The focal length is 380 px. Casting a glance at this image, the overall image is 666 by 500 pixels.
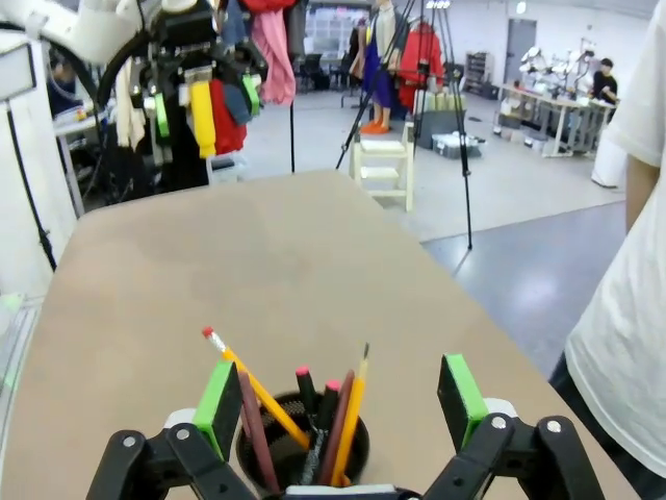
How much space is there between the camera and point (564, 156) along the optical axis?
4234 mm

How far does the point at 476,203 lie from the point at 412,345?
9.029ft

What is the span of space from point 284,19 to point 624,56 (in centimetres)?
589.2

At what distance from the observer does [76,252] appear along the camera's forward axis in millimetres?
571

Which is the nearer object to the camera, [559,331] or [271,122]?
[559,331]

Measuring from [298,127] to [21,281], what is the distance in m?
3.807

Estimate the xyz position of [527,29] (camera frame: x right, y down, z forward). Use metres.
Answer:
(3.431, -4.075, 5.186)

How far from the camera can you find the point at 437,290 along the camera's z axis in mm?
499

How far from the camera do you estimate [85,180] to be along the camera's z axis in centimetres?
276.9

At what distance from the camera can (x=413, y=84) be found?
13.096 ft

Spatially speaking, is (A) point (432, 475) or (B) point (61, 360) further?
(B) point (61, 360)

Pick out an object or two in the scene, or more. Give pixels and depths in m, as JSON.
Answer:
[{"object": "holder", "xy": [293, 451], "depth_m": 0.262}, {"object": "pens", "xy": [354, 400], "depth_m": 0.228}]

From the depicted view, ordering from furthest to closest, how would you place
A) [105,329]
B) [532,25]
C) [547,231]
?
[532,25]
[547,231]
[105,329]

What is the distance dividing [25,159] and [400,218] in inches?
91.73

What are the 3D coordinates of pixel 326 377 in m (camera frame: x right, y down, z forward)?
(-0.007, 0.121, 0.379)

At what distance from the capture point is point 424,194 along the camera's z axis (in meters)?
3.015

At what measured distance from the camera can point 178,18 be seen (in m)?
0.326

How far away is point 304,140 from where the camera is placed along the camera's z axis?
410.8 cm
